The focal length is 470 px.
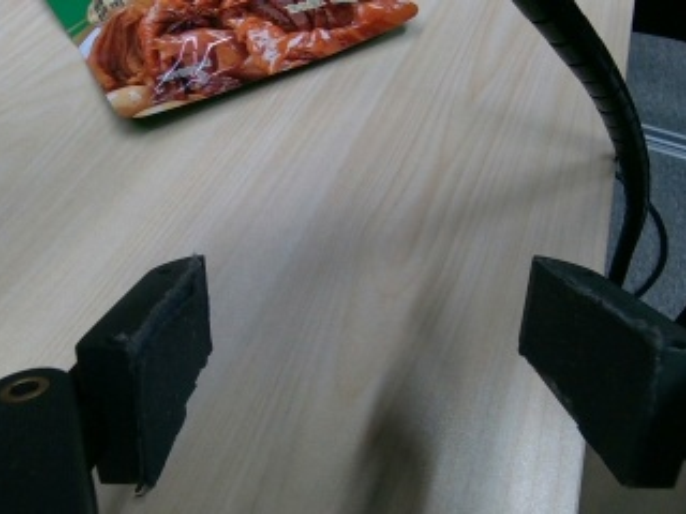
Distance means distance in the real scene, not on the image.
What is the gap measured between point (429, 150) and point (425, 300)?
72 millimetres

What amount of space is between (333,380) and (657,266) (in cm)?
102.4

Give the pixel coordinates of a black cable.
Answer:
(607, 106)

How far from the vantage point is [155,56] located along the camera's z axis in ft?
0.69

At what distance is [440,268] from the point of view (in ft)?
0.55

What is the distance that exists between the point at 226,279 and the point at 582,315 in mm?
112

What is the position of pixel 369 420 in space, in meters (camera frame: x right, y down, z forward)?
(0.008, 0.048, 0.136)

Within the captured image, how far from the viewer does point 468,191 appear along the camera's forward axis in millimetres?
187

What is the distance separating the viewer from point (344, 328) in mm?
152

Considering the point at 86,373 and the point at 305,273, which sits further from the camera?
the point at 305,273

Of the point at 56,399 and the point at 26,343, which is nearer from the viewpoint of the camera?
the point at 56,399

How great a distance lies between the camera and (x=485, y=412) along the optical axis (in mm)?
139

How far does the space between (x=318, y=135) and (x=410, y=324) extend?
0.09 meters

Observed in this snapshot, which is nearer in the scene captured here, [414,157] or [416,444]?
[416,444]

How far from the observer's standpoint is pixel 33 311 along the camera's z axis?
150mm

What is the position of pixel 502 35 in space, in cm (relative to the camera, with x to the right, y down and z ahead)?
(8.4, -11.7, 24.8)

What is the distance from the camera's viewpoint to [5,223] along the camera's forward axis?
168 mm

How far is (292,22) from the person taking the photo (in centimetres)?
23.0
